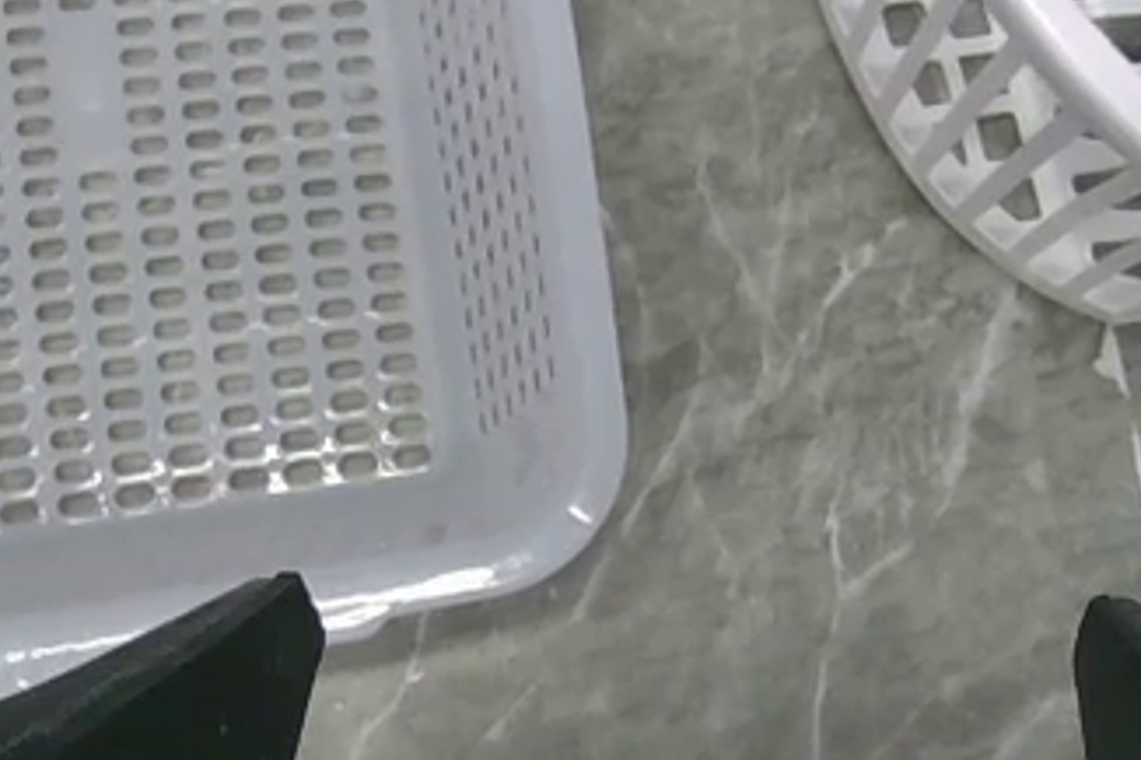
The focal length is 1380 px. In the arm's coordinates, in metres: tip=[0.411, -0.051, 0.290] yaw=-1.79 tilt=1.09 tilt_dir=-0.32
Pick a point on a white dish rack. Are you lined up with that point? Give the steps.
White dish rack: pixel (113, 222)
Where the gripper would land if it went straight down: (562, 689)
Error right in the image ≈ -0.140 m
Error up in the image ≈ 0.135 m
Image right, in the arm's axes = (cos(yaw), sin(yaw)) = (cos(-1.79), sin(-1.79)) = (-0.217, -0.976)
Image up, in the arm's axes = (-sin(yaw), cos(yaw)) = (0.976, -0.217)
Move = error right * image right + error up * image up = -0.140 * (-0.217, -0.976) + 0.135 * (0.976, -0.217) = (0.162, 0.107) m
Target = tip + move = (0.411, -0.051) + (0.162, 0.107) = (0.573, 0.056) m
Distance to move = sqrt(0.162^2 + 0.107^2) = 0.194 m
Lined up (within 0.02 m)? 0.194 >= 0.02, so no
